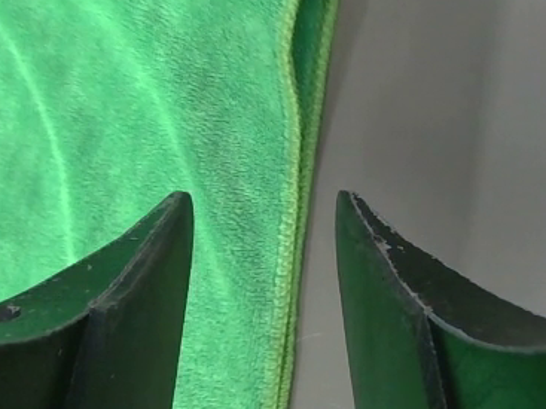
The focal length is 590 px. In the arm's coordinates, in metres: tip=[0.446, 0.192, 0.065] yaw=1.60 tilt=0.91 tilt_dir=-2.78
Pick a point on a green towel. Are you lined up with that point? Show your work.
Green towel: pixel (15, 87)
Going straight down, the gripper lands at: (317, 184)
Gap right in the image ≈ -0.126 m
Gap up in the image ≈ 0.033 m
Image right, in the arm's axes = (cos(yaw), sin(yaw)) = (cos(1.60), sin(1.60)) = (-0.029, 1.000)
Image up, in the arm's axes = (-sin(yaw), cos(yaw)) = (-1.000, -0.029)
Move = gap right × image right + gap up × image up = -0.126 × (-0.029, 1.000) + 0.033 × (-1.000, -0.029) = (-0.029, -0.127) m
New position = tip + move = (0.446, 0.192) + (-0.029, -0.127) = (0.417, 0.065) m
Distance to move = √((-0.029)² + (-0.127)²) = 0.130 m
Lined up (within 0.02 m)? 0.130 ≥ 0.02, so no
